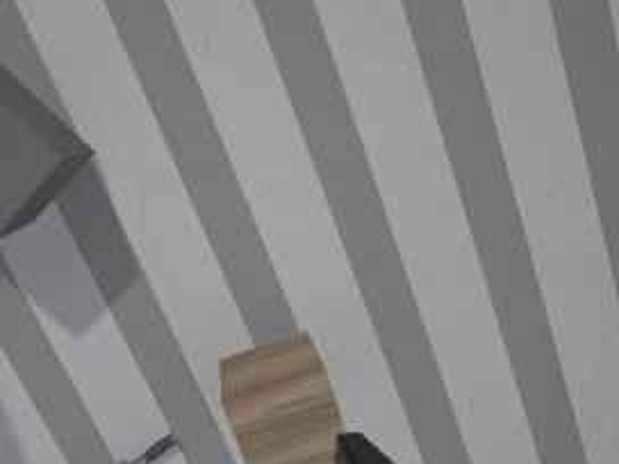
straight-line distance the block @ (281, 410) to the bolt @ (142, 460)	6 centimetres.
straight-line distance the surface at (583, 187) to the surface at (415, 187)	6 centimetres.
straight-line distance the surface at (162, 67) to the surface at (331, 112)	6 centimetres.
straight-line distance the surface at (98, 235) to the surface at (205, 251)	4 centimetres.
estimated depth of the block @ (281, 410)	17 centimetres.
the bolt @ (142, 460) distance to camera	19 centimetres.
